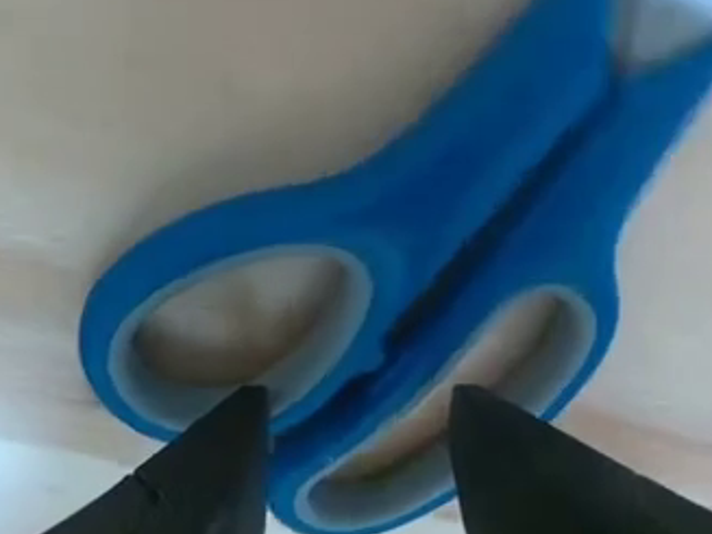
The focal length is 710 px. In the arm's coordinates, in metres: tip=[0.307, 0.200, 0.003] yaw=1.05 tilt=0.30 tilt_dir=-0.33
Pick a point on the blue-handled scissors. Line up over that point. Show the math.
Blue-handled scissors: at (406, 338)
Going straight down, the gripper lands at: (358, 397)
Error right in the image ≈ 0.008 m
Error up in the image ≈ 0.009 m
Image right, in the arm's axes = (cos(yaw), sin(yaw)) = (cos(1.05), sin(1.05)) = (0.498, 0.867)
Image up, in the arm's axes = (-sin(yaw), cos(yaw)) = (-0.867, 0.498)
Move = error right × image right + error up × image up = 0.008 × (0.498, 0.867) + 0.009 × (-0.867, 0.498) = (-0.004, 0.011) m
New position = tip + move = (0.307, 0.200) + (-0.004, 0.011) = (0.303, 0.211) m
Length of the move = √((-0.004)² + 0.011²) = 0.012 m
Lined up already (within 0.02 m)? 0.012 < 0.02, so yes
